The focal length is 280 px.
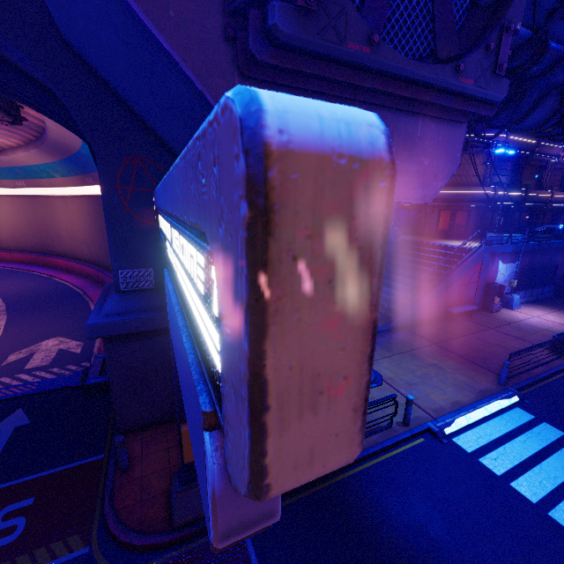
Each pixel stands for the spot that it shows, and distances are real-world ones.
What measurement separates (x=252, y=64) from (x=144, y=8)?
126 cm

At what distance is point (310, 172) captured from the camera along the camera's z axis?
16.3 inches

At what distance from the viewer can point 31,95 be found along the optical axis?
27.2 ft

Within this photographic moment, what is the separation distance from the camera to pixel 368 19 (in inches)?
139

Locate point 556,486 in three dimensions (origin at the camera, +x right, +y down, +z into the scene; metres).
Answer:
(7.50, 5.58, 7.71)

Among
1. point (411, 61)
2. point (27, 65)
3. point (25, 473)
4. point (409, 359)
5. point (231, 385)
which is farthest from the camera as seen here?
point (409, 359)

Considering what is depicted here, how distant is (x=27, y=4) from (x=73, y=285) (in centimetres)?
2373

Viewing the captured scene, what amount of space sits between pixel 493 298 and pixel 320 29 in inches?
872

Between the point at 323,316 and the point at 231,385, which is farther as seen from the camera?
the point at 231,385

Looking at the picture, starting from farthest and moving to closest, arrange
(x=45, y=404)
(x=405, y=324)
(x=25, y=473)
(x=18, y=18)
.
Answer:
(x=405, y=324), (x=45, y=404), (x=25, y=473), (x=18, y=18)

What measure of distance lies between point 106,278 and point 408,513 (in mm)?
25279

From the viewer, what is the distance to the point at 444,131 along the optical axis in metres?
5.38

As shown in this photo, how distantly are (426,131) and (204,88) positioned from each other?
4.03 meters

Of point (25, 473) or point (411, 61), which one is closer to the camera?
point (411, 61)

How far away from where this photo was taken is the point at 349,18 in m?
3.12

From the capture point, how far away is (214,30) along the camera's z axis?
3.44m

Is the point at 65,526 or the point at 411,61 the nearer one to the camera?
the point at 411,61

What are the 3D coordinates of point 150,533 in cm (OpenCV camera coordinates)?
(-292, 558, 625)

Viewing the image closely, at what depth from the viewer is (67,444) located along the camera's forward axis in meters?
8.73

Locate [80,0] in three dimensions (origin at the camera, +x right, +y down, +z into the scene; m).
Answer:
(-2.89, -4.04, 4.05)

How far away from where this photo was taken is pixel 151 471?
768 cm

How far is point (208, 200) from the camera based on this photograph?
644 millimetres

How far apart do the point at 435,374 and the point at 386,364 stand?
6.71 ft
